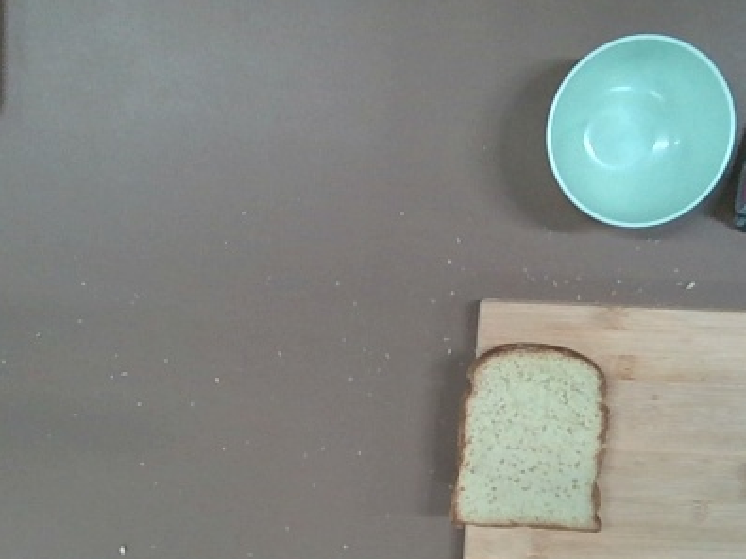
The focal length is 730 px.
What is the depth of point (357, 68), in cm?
51.8
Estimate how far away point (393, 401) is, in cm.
57.1
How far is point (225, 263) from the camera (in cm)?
55.4
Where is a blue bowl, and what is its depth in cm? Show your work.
Location: (641, 127)
Opposite edges: (641, 34), (641, 225)
Apparent size = 225 - 34 = 191 px
True size ≈ 12.0 cm
Distance from the camera = focal length * true size / apparent size = 730 * 12.0 / 191 = 45.9 cm
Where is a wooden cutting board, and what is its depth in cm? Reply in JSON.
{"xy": [686, 535], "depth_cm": 56.7}
